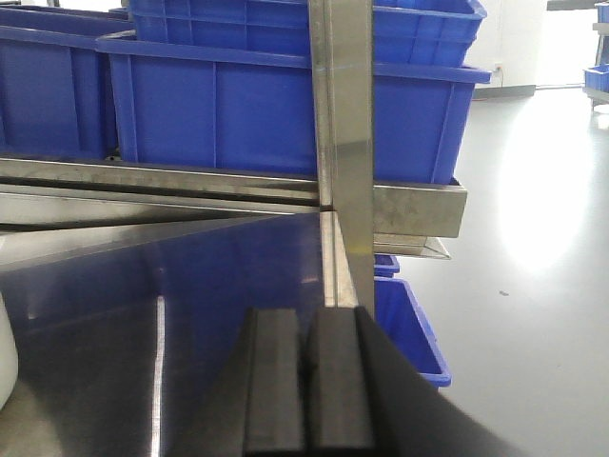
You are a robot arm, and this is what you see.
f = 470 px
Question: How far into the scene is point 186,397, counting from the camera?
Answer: 0.300 m

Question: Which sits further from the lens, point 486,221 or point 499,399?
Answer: point 486,221

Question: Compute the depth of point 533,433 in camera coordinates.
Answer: 1.079 m

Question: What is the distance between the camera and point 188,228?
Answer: 0.543 m

